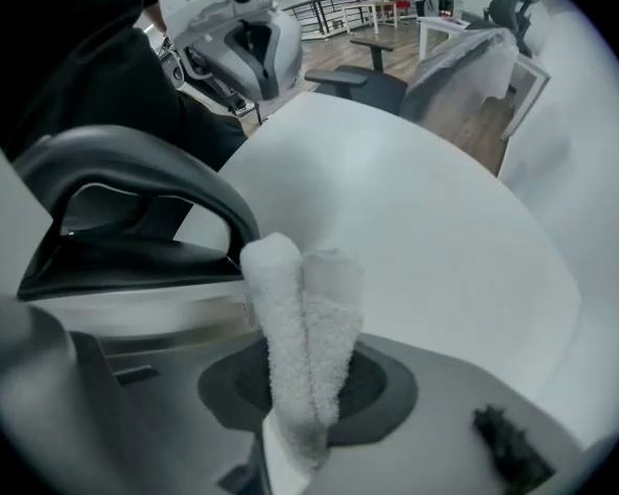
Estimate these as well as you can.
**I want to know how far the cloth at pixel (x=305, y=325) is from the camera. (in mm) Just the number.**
76

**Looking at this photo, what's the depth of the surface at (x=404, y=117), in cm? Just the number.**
47.1

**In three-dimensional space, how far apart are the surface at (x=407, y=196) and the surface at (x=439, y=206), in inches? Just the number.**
1.3

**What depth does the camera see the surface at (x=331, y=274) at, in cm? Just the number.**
7.5

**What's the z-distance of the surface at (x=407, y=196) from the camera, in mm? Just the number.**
139

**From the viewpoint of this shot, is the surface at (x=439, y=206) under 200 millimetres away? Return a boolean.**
true

